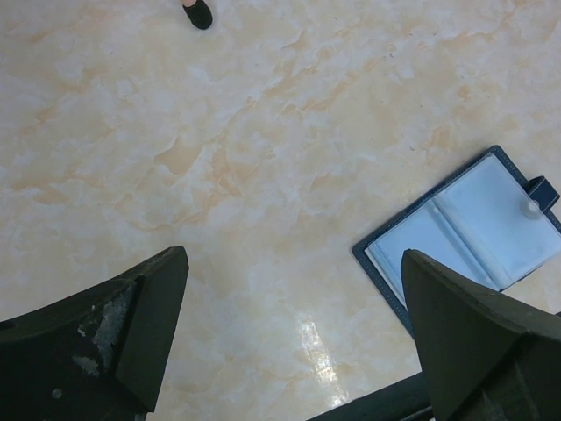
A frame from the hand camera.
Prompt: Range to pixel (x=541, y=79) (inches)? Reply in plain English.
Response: In this image, the depth of pixel (x=541, y=79) is roughly 13.3 in.

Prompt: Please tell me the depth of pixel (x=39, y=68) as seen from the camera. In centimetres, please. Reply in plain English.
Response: The camera sees pixel (x=39, y=68) at a depth of 33.8 cm.

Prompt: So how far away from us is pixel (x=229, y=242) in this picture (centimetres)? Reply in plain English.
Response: The distance between the lens and pixel (x=229, y=242) is 32.0 cm.

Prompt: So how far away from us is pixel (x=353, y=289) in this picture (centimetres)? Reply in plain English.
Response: The camera sees pixel (x=353, y=289) at a depth of 31.6 cm.

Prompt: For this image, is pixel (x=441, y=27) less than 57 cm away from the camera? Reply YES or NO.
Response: YES

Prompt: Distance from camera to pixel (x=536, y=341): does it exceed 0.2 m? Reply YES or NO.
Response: NO

